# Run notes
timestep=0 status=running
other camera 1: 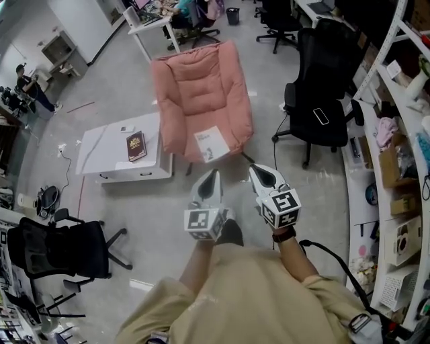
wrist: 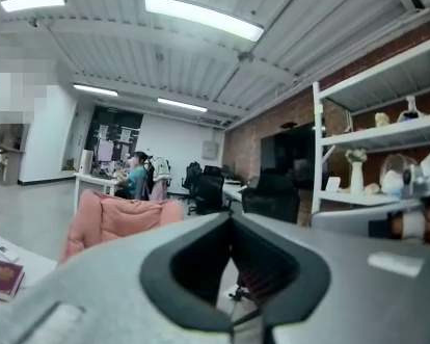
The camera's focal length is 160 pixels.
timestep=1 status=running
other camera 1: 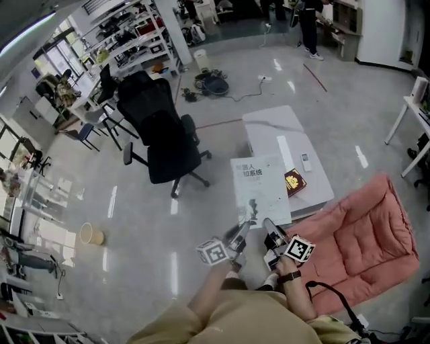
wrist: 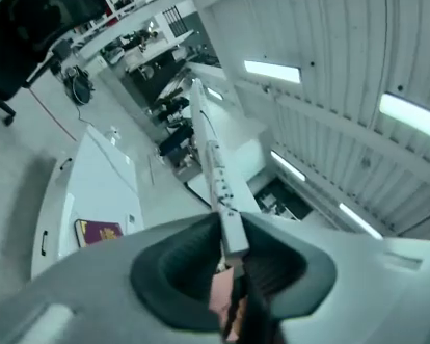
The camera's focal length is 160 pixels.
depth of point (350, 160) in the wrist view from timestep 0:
1.0 meters
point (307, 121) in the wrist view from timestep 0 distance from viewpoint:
2.0 meters
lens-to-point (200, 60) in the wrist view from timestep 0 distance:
2.3 meters
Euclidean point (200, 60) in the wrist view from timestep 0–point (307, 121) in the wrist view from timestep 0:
2.1 meters
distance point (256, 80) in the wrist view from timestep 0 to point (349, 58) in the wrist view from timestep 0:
1.8 meters
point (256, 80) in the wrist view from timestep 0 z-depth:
2.7 meters
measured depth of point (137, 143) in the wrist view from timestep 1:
2.9 meters
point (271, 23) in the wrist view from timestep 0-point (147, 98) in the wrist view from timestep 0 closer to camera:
point (271, 23) in the wrist view from timestep 0
